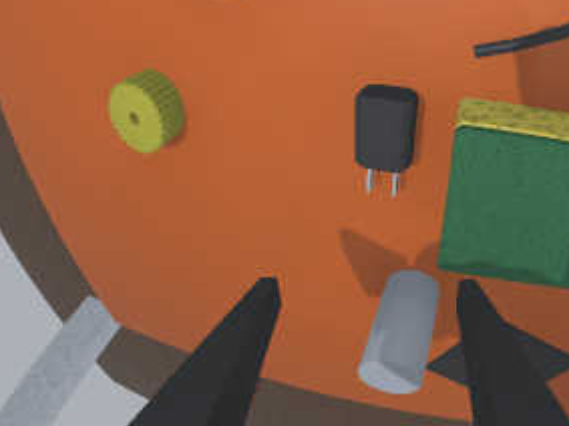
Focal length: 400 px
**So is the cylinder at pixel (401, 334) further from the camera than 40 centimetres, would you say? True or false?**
false

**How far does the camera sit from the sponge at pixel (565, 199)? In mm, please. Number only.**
124

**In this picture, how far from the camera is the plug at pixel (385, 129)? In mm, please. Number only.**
159

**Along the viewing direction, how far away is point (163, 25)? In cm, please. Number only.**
20.0

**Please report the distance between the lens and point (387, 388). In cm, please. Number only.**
20.1

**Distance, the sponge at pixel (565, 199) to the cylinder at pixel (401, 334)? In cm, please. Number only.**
10.9

